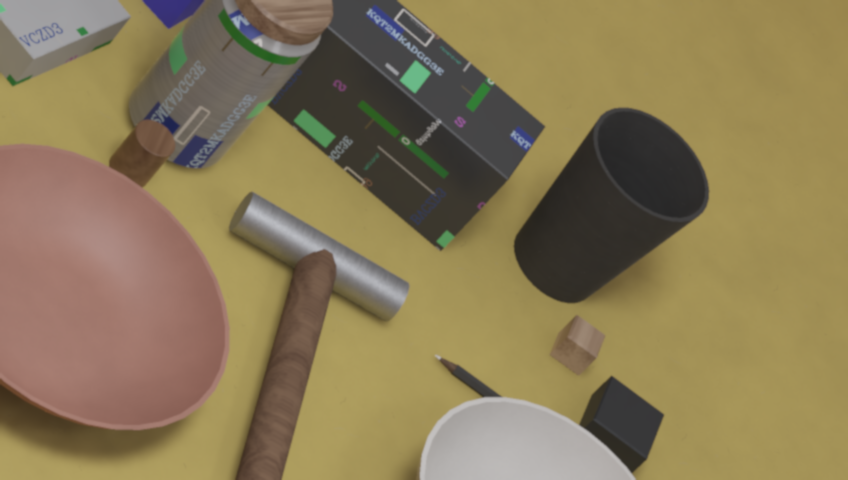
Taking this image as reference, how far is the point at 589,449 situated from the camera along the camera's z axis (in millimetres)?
2036

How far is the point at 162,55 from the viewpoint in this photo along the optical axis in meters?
2.04

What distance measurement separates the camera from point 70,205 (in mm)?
1963

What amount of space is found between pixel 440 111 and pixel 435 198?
0.06 metres

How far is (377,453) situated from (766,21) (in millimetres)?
618

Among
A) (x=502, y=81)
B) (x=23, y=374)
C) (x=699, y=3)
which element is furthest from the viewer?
(x=699, y=3)

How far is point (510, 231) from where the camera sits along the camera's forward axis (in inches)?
86.24

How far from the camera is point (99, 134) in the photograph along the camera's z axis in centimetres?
203.5

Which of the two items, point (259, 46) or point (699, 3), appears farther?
point (699, 3)

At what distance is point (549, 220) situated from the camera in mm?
2146

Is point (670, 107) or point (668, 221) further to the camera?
point (670, 107)

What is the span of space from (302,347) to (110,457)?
5.92 inches

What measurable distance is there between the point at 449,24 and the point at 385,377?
32.5 centimetres

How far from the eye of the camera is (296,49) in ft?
6.52

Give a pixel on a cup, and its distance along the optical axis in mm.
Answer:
[611,205], 2103 mm

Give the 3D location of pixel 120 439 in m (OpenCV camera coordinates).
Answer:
(-0.166, 0.109, 1.902)

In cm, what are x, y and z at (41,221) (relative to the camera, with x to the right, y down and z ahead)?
(-21.5, -1.0, 195.3)

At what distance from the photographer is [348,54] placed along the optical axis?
2.09 meters
